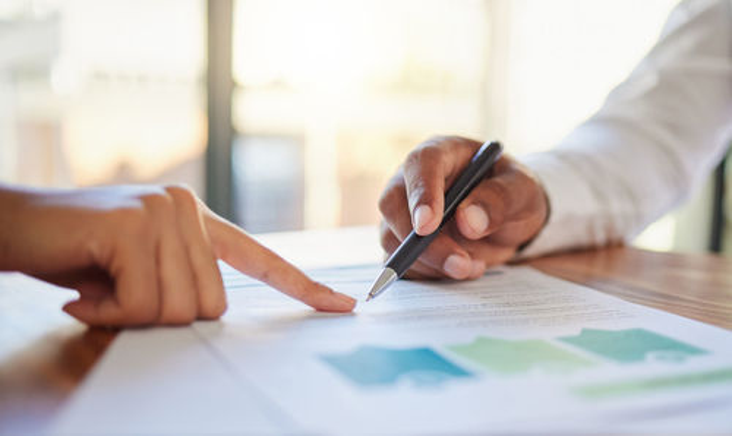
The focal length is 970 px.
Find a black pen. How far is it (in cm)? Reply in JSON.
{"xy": [451, 205], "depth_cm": 59.6}
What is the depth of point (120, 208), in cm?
46.0
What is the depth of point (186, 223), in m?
0.470
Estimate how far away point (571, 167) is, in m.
0.777
